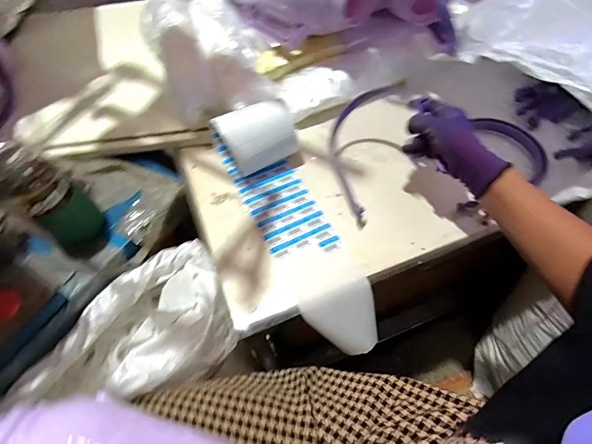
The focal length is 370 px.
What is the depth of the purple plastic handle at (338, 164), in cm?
63.8
